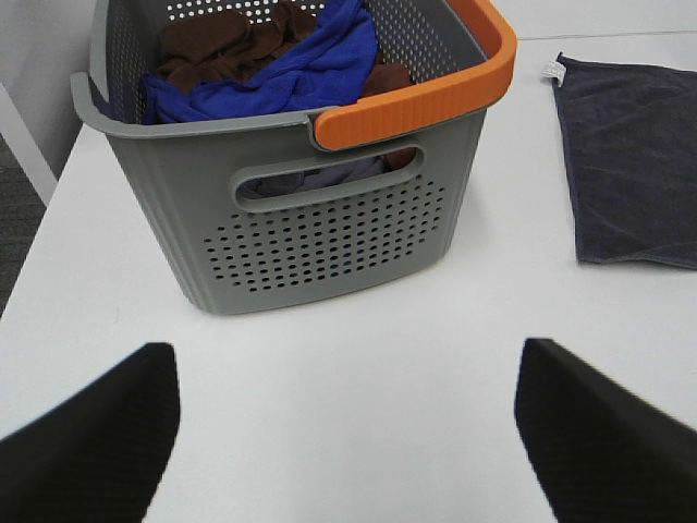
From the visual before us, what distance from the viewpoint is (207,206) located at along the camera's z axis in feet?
1.056

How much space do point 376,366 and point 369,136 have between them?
180 mm

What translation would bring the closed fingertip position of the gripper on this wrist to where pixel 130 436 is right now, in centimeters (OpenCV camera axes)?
(-3.8, 0.3, -2.5)

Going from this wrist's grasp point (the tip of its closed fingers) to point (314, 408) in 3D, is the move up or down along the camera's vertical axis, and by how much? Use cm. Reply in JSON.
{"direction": "down", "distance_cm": 8.7}

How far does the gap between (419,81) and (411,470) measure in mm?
328

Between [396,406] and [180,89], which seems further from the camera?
[180,89]

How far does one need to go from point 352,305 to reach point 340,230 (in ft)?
0.292

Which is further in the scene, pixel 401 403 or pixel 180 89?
pixel 180 89

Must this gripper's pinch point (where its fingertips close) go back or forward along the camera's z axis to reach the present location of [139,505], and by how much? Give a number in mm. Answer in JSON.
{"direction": "back", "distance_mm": 20}

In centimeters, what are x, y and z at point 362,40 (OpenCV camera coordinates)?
(1.6, -20.4, 55.9)

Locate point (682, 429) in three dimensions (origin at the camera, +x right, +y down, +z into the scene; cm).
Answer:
(5.1, 2.9, 8.2)

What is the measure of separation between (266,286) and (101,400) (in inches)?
12.11

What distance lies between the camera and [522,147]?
1.842 ft

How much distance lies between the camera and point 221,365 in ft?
1.311

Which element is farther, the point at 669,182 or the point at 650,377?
the point at 669,182

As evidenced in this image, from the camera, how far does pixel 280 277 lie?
0.392m

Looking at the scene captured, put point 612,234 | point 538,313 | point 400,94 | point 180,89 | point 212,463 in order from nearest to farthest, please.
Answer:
1. point 400,94
2. point 212,463
3. point 538,313
4. point 612,234
5. point 180,89

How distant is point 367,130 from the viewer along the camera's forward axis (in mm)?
294

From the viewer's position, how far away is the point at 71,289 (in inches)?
17.70

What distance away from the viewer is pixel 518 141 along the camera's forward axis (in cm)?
56.8

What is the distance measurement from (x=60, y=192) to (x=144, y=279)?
6.10 inches

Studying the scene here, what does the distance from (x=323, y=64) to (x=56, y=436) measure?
20.85 inches

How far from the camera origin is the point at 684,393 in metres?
0.378

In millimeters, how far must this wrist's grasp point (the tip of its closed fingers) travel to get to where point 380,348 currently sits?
291

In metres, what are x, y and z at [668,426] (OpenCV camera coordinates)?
(0.049, 0.029, 0.083)

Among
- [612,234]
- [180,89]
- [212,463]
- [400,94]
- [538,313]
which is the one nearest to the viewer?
[400,94]

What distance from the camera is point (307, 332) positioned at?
0.417 meters
